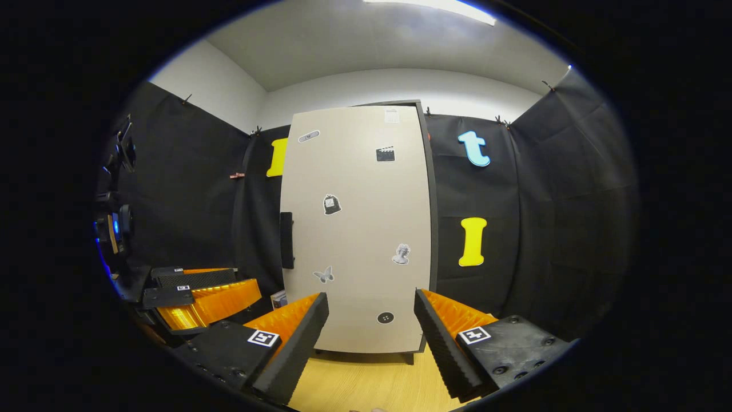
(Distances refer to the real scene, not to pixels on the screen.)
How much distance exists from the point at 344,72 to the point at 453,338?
214.2 cm

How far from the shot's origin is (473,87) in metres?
1.132

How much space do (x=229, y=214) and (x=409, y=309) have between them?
1.146m

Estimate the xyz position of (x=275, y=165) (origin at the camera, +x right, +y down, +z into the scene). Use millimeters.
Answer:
(-602, -328, 1048)

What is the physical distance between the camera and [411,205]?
0.360m

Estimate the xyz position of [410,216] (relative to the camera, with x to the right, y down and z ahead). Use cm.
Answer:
(8.4, 1.4, 35.8)

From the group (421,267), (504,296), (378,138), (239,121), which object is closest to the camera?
(421,267)

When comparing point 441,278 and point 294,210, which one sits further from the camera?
point 441,278

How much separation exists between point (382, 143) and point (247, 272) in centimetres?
109.9

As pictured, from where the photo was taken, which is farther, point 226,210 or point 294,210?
point 226,210

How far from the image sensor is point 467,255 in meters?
0.845

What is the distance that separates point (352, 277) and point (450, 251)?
681 mm

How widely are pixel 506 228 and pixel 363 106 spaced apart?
98.2 cm

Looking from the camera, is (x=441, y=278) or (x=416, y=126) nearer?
(x=416, y=126)

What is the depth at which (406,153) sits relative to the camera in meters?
0.377

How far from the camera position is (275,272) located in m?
0.902

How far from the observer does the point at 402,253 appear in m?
0.353

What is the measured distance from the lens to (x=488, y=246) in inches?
32.52

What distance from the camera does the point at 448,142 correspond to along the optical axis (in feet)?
2.989

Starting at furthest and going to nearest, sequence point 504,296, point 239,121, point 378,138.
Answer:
point 239,121, point 504,296, point 378,138

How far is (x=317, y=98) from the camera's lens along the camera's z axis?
135.1cm

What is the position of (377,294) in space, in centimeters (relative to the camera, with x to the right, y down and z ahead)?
(1.9, 20.5, 35.5)

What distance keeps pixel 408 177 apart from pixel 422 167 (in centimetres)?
3.8
